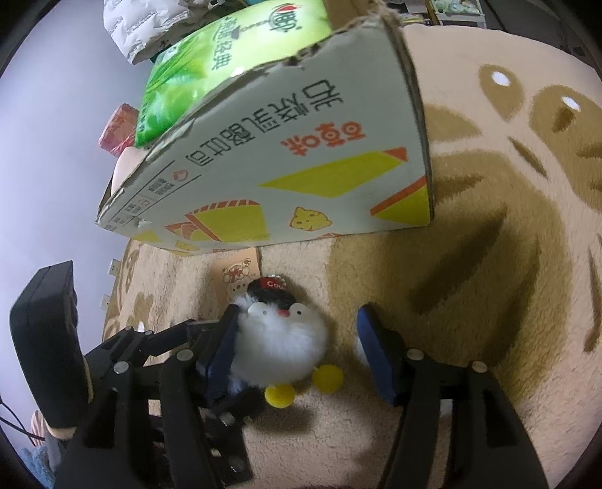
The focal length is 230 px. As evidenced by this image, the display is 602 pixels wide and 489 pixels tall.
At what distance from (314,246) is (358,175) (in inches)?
3.05

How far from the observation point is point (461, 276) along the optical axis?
9.8 cm

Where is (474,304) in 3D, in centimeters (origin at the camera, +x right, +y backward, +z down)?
(8.7, -8.9, 2.7)

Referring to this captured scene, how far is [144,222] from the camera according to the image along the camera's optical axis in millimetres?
138

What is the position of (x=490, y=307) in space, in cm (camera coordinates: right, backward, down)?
(9.5, -8.4, 2.9)

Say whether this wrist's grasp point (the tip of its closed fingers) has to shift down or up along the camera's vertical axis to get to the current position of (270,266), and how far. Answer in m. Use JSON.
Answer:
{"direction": "up", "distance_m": 0.024}

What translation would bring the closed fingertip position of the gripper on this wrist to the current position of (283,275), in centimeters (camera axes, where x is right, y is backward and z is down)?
(-1.2, -2.9, -1.9)

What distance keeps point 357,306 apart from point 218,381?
0.270ft

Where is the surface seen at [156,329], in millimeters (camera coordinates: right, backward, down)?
(-175, -233, 98)

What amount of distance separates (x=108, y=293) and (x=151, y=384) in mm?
1338

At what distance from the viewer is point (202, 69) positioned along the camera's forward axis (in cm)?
5.0

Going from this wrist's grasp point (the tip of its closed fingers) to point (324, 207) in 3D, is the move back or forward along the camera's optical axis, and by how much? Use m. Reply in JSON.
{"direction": "back", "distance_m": 0.021}

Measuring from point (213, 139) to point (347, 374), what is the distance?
12.6 centimetres

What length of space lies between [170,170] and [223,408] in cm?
12.3

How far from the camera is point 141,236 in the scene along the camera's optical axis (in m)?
0.174

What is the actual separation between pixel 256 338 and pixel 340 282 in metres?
0.058

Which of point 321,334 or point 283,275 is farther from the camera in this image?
point 283,275

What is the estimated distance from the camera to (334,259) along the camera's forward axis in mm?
142

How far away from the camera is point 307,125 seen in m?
0.059

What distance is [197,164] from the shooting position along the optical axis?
0.250 feet

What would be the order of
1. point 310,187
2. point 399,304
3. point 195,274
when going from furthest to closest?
1. point 195,274
2. point 399,304
3. point 310,187

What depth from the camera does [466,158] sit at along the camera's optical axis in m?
0.112

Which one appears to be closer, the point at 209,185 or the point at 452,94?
the point at 209,185

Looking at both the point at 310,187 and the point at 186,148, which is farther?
the point at 310,187

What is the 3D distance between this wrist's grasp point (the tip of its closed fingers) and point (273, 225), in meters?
0.053

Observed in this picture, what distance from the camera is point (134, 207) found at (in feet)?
0.369

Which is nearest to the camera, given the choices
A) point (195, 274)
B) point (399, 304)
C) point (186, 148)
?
point (186, 148)
